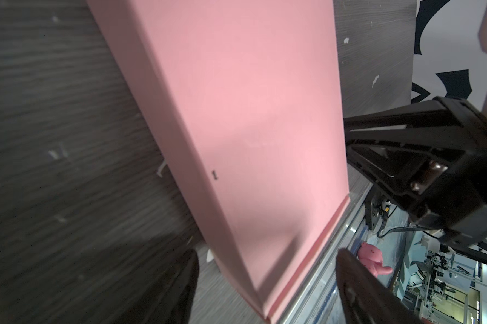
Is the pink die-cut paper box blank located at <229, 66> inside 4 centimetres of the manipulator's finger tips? no
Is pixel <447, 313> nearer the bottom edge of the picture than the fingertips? yes
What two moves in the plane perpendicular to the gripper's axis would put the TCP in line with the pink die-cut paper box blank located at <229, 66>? left 1.1 centimetres, up 8.5 centimetres
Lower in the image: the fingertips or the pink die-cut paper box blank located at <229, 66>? the fingertips
